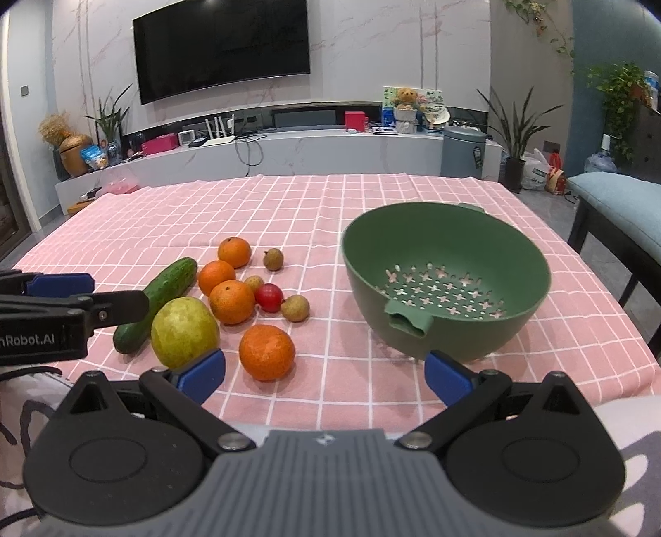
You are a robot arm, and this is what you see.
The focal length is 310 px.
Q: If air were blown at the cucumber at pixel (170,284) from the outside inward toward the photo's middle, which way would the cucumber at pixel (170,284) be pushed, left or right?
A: right
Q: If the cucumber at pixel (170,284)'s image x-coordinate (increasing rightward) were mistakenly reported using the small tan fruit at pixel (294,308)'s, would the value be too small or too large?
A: too large
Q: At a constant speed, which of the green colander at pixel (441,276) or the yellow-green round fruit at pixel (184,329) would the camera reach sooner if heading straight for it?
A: the yellow-green round fruit
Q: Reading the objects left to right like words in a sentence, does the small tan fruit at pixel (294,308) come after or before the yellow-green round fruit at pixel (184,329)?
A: after
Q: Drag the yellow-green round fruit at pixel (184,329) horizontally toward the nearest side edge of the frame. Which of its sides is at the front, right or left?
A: left
